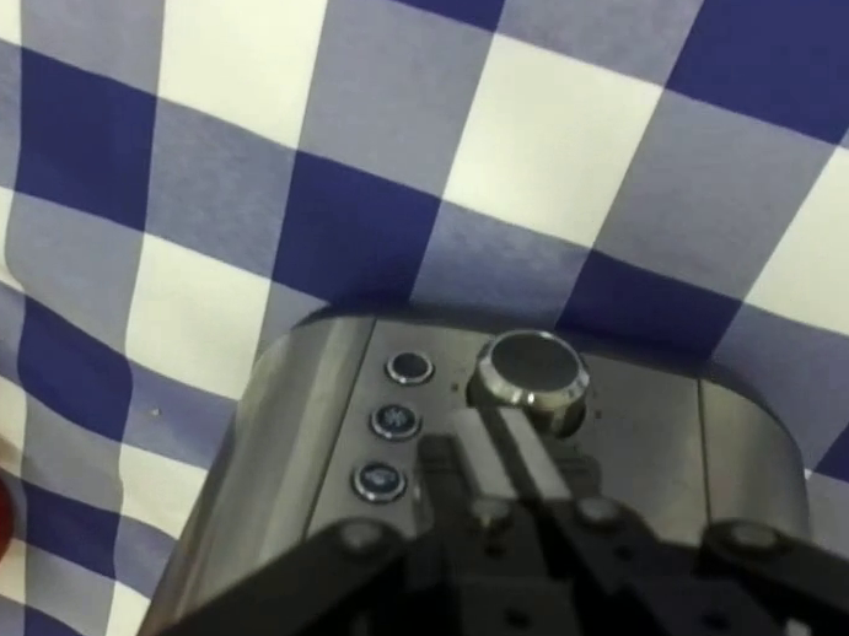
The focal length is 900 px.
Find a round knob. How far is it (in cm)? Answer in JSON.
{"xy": [533, 372], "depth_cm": 20.0}
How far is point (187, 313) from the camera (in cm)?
27.7
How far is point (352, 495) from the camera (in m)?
0.19
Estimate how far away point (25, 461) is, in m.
0.34
